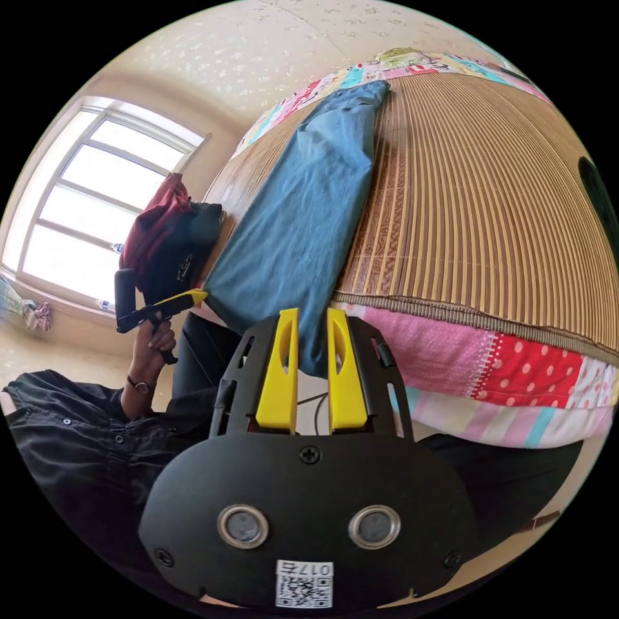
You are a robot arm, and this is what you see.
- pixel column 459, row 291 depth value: 12 cm
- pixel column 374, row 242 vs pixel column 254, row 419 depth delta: 11 cm
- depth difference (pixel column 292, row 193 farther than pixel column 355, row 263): 8 cm
